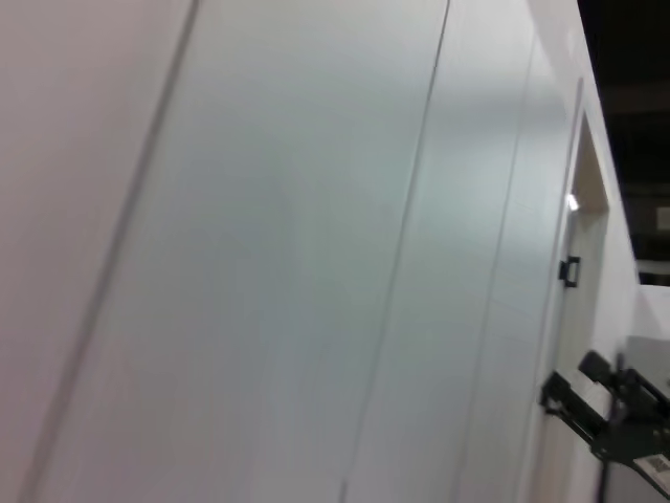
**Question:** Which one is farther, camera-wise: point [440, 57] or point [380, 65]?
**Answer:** Point [440, 57]

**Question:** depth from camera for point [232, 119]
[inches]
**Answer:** 12.9 in

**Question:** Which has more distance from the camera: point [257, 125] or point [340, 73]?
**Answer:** Point [340, 73]

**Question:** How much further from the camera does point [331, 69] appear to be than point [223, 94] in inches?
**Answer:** 3.0 in

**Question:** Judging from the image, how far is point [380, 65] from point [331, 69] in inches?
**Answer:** 2.5 in

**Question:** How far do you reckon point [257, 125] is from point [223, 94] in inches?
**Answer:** 1.1 in

